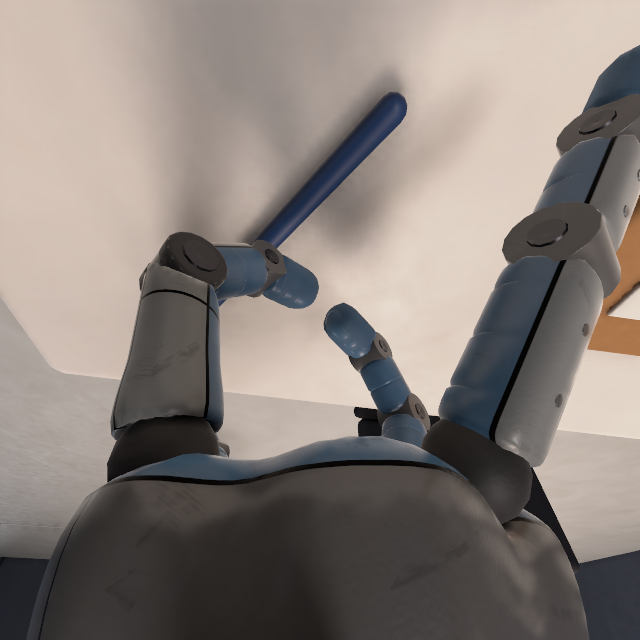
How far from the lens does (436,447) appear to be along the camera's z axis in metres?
0.05

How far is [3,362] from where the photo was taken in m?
1.42

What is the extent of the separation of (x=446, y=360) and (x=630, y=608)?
658.9 centimetres

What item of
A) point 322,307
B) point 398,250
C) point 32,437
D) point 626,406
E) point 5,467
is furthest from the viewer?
point 5,467

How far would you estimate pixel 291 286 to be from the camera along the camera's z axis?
0.10 meters

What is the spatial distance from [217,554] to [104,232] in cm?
16.1

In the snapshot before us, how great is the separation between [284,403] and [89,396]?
1058mm

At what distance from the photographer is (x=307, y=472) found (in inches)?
1.28

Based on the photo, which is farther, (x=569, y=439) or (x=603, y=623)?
(x=603, y=623)

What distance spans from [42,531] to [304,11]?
5.88 metres

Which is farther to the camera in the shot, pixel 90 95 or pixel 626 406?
pixel 626 406

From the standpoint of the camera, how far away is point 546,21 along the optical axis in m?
0.09

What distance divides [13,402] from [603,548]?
20.802ft

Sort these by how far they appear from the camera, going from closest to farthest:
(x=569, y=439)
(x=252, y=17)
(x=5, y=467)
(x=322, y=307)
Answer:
(x=252, y=17) < (x=322, y=307) < (x=569, y=439) < (x=5, y=467)

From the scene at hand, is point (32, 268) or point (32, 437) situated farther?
point (32, 437)

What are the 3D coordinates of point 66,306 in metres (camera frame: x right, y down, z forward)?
(-0.151, -0.008, 0.177)

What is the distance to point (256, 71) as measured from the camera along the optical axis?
0.333 ft

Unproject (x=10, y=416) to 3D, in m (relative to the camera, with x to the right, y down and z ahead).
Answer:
(-1.856, 0.579, 1.779)

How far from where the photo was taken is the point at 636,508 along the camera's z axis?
2.72m

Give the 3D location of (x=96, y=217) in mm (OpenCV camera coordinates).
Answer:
(-104, -48, 138)

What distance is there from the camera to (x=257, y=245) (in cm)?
9.1

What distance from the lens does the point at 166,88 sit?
105 millimetres

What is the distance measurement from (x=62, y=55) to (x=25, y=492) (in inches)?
161.84
